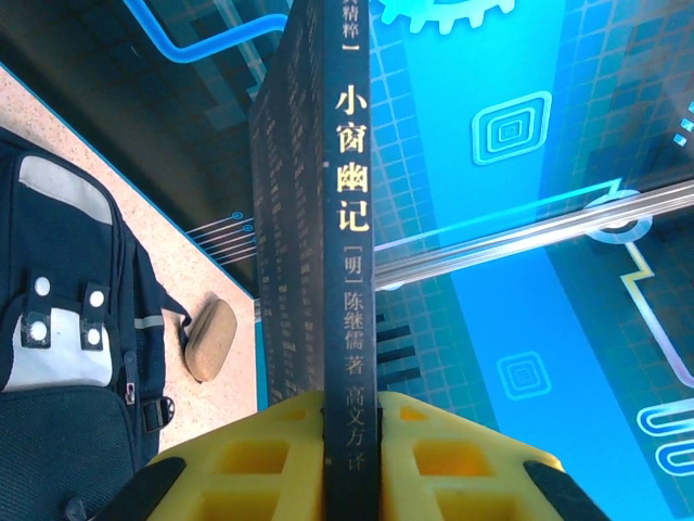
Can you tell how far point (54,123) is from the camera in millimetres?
470mm
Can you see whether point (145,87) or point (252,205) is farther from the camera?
Point (252,205)
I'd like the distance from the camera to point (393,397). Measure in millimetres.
87mm
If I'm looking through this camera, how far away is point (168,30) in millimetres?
442mm
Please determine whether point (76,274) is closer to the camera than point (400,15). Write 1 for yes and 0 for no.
1
